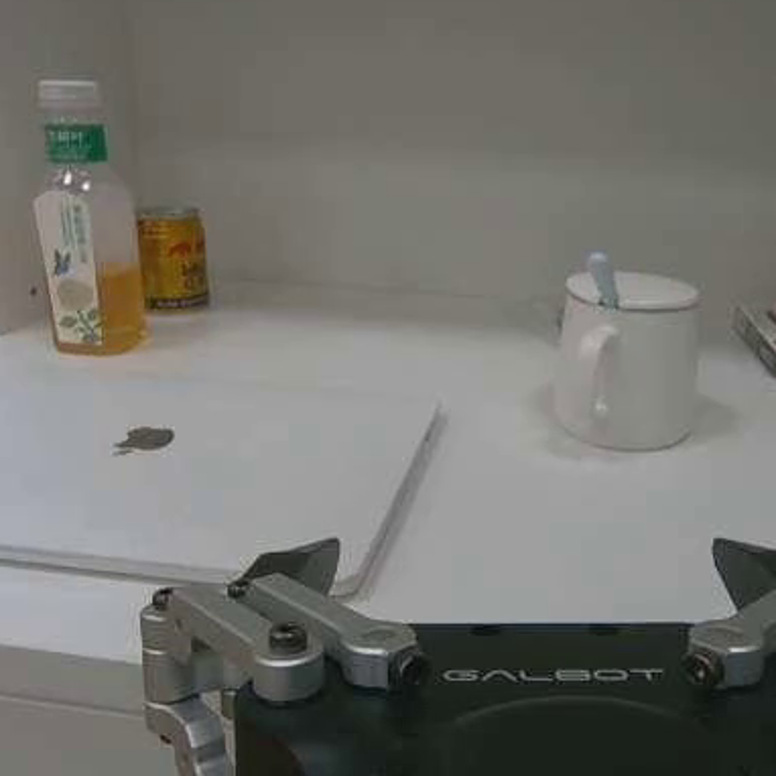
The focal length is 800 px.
Let me know whether the white mug exceeds 20 cm in width. Return a boolean.
False
For this photo, is the juice bottle or the white mug closer to the camera?
white mug
How long is the juice bottle at its longest point? In cm, please. Just the number.
20.2
